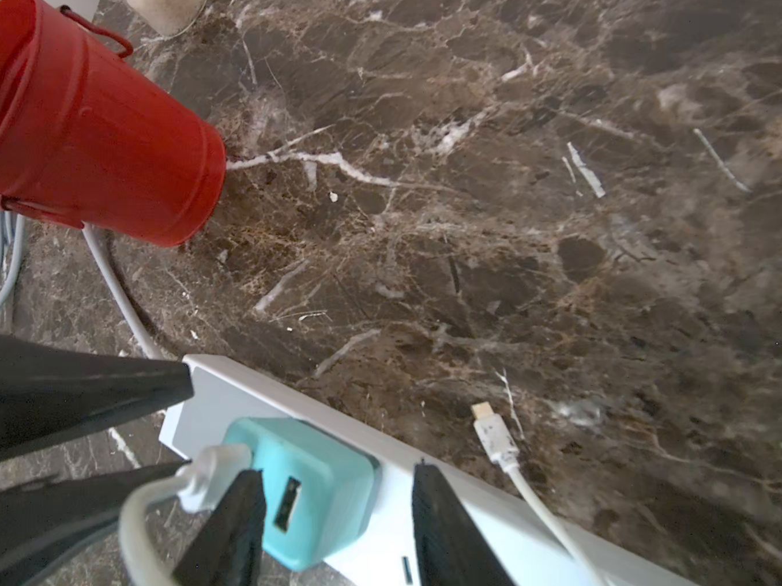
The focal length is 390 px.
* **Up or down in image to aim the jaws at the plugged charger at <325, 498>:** Down
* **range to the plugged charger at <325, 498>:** 106 mm
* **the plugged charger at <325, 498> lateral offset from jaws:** 4 mm left
